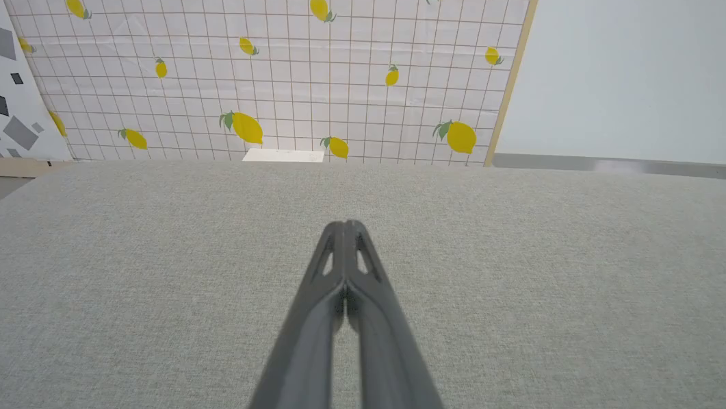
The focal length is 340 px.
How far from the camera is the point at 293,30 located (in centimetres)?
72.8

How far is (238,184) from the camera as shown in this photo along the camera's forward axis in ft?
1.166

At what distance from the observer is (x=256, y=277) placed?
24.4 cm

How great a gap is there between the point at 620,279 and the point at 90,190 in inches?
19.78

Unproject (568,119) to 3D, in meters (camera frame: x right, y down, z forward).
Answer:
(0.590, -0.245, 1.024)

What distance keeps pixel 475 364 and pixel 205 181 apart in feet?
1.017

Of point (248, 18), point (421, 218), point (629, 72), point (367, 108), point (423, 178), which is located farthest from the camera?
point (629, 72)

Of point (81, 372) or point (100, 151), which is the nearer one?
point (81, 372)

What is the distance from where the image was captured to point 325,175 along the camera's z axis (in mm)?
385

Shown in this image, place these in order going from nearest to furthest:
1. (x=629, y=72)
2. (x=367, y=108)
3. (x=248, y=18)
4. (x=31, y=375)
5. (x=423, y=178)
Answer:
1. (x=31, y=375)
2. (x=423, y=178)
3. (x=248, y=18)
4. (x=367, y=108)
5. (x=629, y=72)

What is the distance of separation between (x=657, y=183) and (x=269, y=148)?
761 millimetres

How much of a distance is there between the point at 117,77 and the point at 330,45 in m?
0.525

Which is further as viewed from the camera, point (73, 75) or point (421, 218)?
point (73, 75)

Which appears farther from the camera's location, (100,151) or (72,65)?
(100,151)

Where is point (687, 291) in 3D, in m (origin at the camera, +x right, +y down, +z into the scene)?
(0.246, 0.066, 0.268)

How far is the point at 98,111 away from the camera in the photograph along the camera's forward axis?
80.2 cm

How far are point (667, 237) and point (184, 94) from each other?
90.8cm

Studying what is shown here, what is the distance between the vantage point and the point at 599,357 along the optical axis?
0.698 ft

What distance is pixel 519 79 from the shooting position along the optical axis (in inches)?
37.55

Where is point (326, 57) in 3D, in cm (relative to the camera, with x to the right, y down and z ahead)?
(-8.5, -33.3, 76.1)

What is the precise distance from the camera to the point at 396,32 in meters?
0.738

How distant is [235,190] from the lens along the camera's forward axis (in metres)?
0.344

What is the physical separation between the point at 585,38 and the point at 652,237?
796 millimetres
